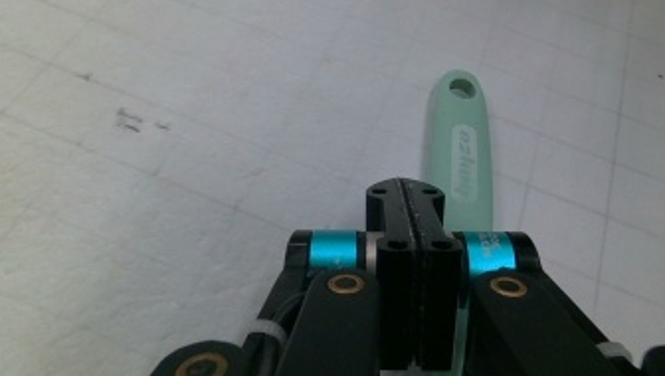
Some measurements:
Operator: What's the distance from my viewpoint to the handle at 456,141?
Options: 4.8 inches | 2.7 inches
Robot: 4.8 inches
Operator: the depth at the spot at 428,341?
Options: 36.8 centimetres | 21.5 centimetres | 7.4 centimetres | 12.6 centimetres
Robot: 7.4 centimetres
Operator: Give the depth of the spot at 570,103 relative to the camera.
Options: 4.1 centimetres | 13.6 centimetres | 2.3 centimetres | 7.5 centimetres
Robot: 13.6 centimetres
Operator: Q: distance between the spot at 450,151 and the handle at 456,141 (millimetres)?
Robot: 4 millimetres
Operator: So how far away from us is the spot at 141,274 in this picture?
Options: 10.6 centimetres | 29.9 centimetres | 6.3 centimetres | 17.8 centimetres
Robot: 10.6 centimetres
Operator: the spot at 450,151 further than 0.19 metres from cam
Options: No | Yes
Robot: No
